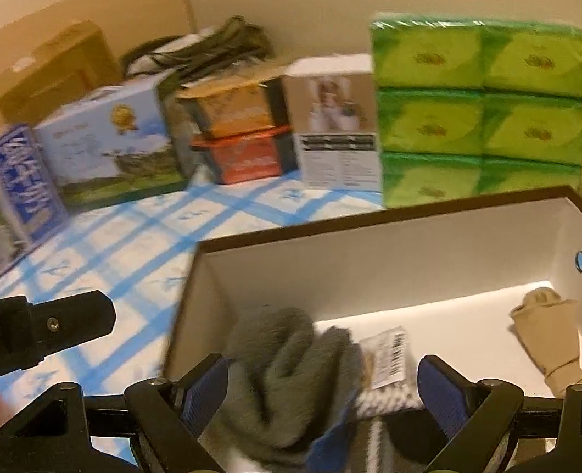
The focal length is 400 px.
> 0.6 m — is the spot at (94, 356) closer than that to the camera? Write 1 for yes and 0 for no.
1
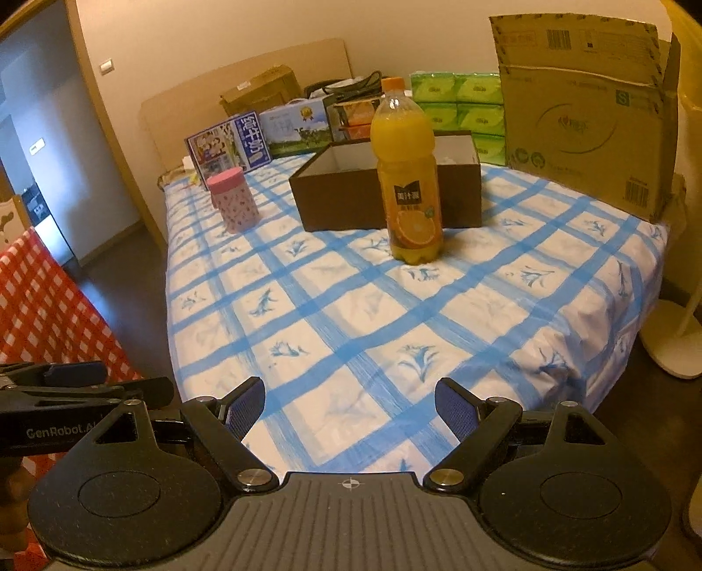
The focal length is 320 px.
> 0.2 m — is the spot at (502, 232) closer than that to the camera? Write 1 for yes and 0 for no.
0
